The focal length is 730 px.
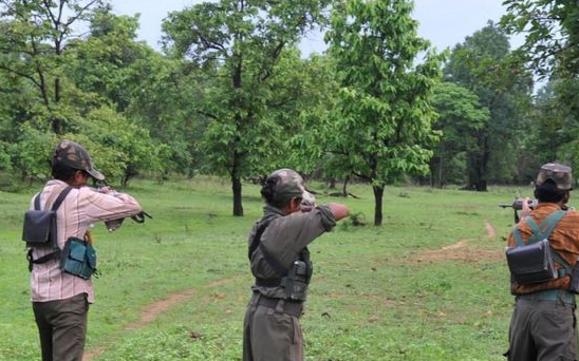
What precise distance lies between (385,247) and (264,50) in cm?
1268

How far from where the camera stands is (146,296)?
13256 millimetres

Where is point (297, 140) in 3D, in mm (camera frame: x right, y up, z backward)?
(320, 1612, -29884)

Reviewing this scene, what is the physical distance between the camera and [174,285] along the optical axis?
14.4m

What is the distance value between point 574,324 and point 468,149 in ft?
211

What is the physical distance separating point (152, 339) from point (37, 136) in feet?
62.2

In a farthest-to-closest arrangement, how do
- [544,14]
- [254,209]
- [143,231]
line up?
[254,209] > [143,231] > [544,14]

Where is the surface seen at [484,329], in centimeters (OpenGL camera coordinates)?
(287, -221, -1068)

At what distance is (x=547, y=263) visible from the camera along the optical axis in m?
5.02

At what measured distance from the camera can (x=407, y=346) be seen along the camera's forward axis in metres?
9.54

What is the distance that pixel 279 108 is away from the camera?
32074mm

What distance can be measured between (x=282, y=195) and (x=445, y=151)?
65.1 m

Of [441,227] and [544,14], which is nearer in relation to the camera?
[544,14]

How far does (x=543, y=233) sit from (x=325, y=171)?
24652 mm

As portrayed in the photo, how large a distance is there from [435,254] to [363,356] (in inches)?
460

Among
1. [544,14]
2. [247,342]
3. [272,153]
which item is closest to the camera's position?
[247,342]

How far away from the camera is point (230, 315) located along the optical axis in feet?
38.7

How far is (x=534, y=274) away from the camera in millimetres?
5068

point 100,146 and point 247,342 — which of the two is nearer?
point 247,342

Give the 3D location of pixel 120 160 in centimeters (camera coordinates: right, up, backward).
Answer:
(-701, 80, -3009)

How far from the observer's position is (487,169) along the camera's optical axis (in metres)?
69.8

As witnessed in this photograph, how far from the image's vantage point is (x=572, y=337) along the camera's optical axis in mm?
5142

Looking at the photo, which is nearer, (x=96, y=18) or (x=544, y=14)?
(x=544, y=14)
